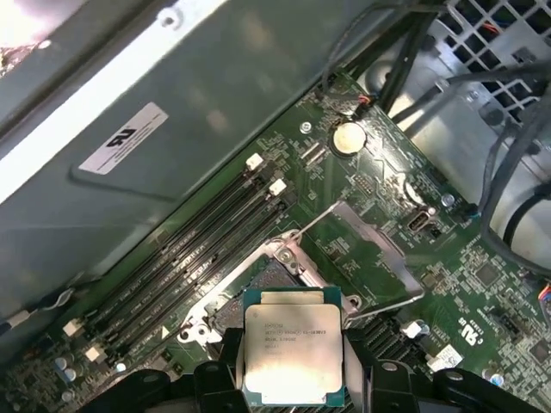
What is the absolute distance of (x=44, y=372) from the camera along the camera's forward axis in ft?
0.714

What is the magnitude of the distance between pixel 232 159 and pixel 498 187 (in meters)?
0.149

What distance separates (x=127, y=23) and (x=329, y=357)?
140 millimetres

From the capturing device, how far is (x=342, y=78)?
21.9 centimetres

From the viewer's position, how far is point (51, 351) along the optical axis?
8.59 inches

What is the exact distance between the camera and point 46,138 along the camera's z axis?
0.232 feet

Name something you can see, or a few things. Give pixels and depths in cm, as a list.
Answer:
- cpu cover (405, 278): 21.5 cm

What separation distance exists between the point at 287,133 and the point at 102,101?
0.516 ft

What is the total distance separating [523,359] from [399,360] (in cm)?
7.9

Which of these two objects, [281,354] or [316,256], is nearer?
[281,354]

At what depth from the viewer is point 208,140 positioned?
167 millimetres

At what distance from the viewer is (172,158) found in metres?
0.152

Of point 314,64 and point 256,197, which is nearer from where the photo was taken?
point 314,64

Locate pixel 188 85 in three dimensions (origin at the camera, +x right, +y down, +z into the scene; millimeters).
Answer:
(-27, -40, 109)

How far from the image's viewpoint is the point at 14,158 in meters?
0.071

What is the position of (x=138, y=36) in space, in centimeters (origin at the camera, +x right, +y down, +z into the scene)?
(-2.8, -3.6, 7.0)

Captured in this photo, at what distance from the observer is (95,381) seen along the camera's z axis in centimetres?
21.7

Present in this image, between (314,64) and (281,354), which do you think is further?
(314,64)
